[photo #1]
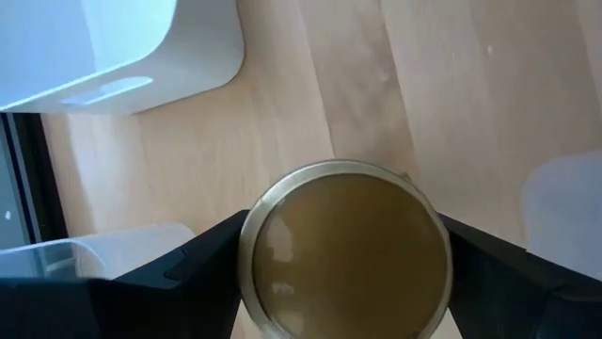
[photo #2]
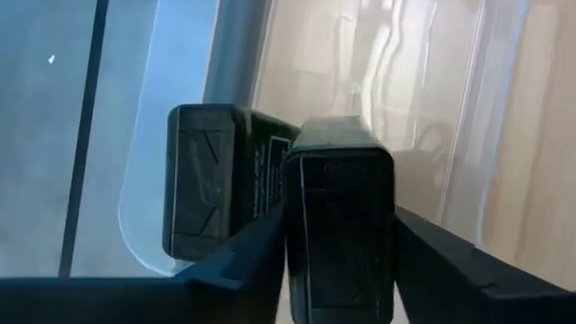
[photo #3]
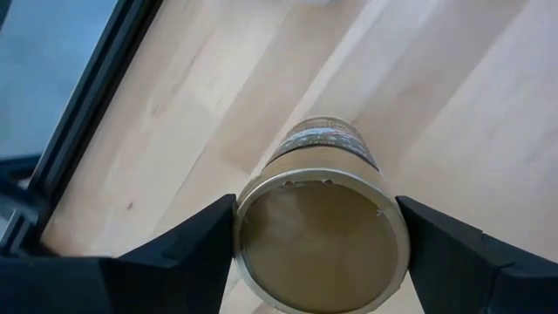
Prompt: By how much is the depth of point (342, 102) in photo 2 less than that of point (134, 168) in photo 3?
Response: 0.082 m

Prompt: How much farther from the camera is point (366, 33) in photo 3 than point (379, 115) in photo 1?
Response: 0.033 m

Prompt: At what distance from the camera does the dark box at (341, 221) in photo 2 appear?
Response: approx. 0.086 m

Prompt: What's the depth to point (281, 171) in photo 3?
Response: approx. 0.087 m

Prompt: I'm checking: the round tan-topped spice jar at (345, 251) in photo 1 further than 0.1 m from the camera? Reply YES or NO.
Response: NO

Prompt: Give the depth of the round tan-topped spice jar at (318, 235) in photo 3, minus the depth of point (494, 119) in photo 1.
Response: -0.078 m

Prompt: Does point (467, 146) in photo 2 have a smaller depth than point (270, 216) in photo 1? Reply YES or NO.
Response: NO

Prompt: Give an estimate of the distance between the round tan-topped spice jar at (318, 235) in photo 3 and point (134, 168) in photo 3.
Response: approx. 0.230 m

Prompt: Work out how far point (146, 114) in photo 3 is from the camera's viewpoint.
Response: approx. 0.253 m

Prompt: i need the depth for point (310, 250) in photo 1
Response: approx. 0.081 m

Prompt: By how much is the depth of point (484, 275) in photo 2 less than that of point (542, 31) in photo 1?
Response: 0.098 m

